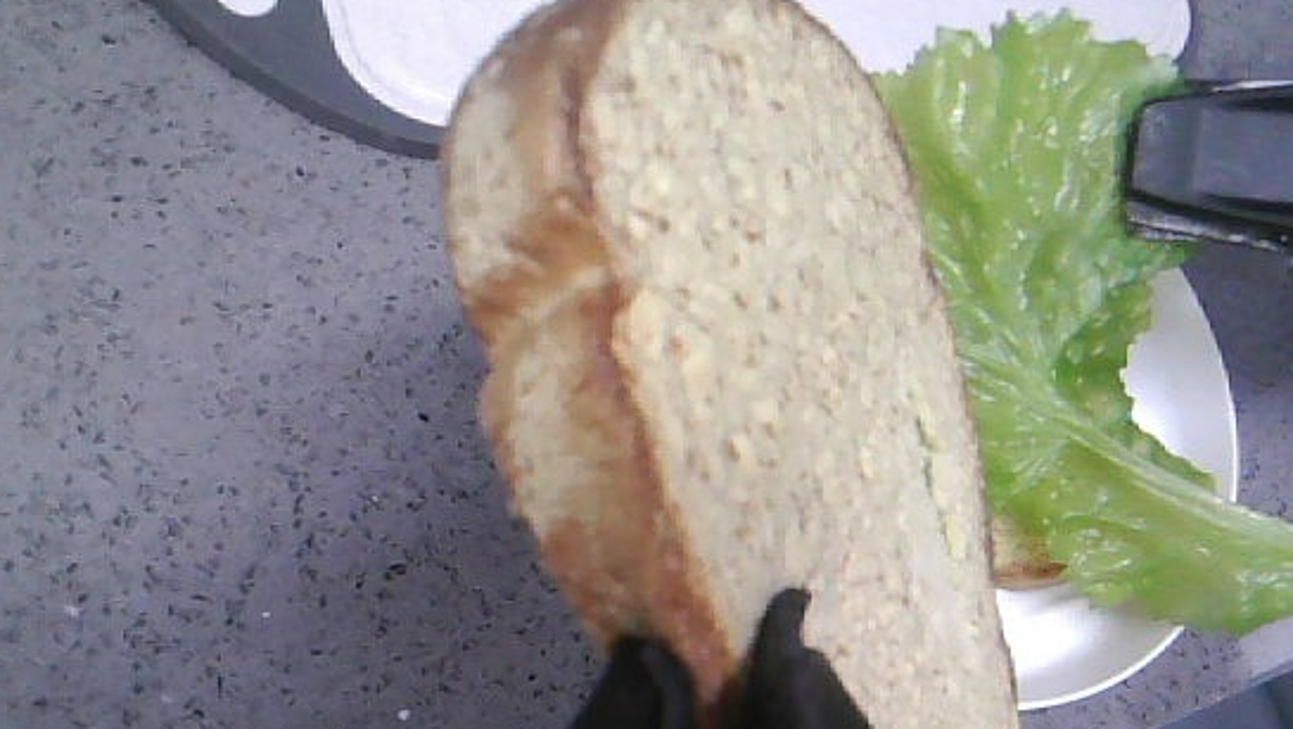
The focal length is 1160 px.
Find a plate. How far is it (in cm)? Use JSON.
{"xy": [1073, 647], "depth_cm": 31.0}
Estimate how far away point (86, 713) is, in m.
0.24
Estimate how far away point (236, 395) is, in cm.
26.8
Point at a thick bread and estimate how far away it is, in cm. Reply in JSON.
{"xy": [724, 419], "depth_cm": 12.3}
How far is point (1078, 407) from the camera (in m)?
0.30
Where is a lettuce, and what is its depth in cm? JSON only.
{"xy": [1016, 122], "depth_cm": 27.1}
